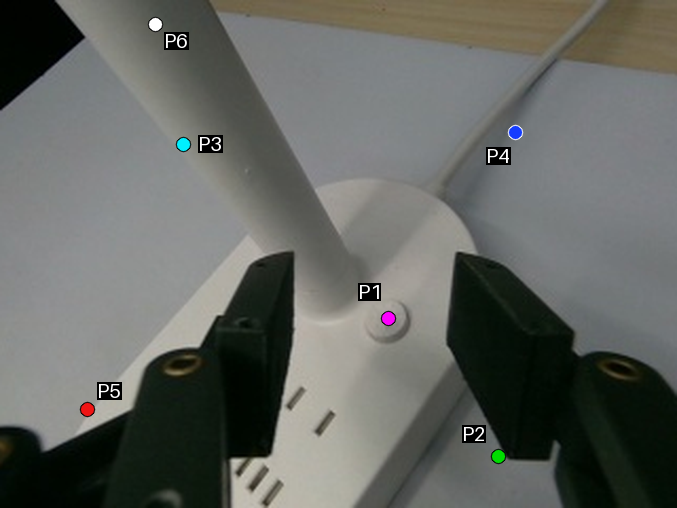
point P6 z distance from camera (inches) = 3
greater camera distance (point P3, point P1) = point P1
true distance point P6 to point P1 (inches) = 4
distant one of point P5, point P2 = point P5
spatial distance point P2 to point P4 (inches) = 5
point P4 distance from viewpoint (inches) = 8
